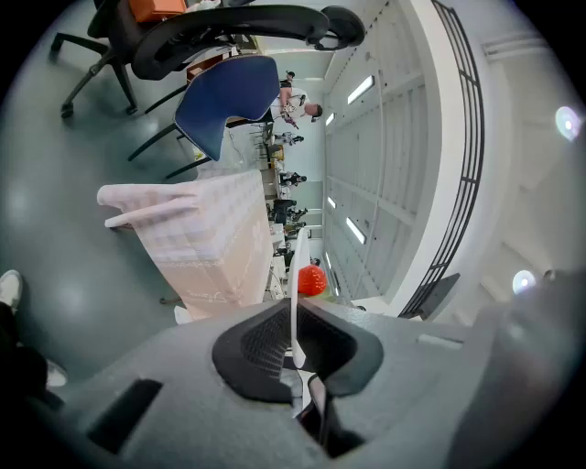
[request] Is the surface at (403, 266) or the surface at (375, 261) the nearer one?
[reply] the surface at (403, 266)
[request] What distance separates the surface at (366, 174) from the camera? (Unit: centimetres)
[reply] about 298 centimeters
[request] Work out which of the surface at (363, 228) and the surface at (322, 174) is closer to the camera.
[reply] the surface at (363, 228)
